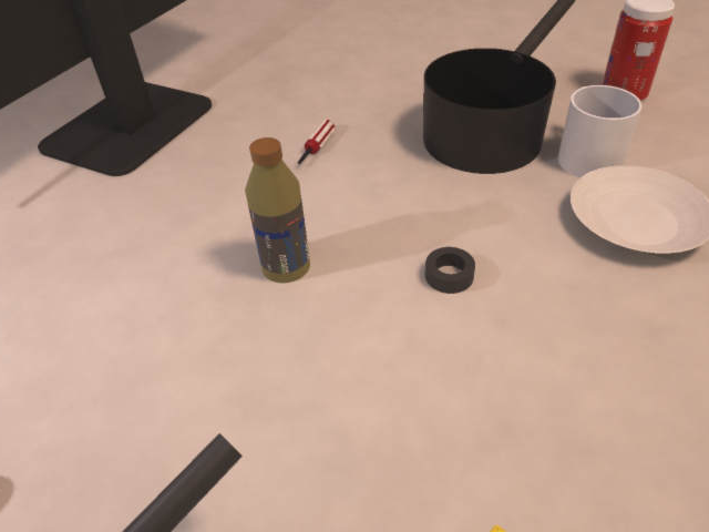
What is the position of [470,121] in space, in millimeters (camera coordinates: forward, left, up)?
(750, -143, 178)

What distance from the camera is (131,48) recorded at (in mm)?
843

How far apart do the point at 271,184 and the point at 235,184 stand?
0.234m

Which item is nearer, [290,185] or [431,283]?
[290,185]

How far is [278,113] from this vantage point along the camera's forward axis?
3.061 feet

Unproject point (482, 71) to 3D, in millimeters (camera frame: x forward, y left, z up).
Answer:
(872, -184, 279)

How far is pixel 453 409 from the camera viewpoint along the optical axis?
54.9 centimetres

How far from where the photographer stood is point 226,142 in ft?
2.893

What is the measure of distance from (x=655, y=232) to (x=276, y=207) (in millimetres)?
436

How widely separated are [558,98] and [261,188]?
557 millimetres

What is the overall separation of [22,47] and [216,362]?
458 mm

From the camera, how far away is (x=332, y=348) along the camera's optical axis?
1.984ft

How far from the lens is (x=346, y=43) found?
1097 millimetres

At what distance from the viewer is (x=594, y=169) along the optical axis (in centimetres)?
76.8

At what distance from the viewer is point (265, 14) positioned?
1.206 metres

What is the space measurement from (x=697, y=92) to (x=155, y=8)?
82.4 cm

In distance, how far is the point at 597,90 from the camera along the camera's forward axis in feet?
2.555

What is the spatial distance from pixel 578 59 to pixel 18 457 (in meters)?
0.971

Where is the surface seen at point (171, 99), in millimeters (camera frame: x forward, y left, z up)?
(959, 287, 261)
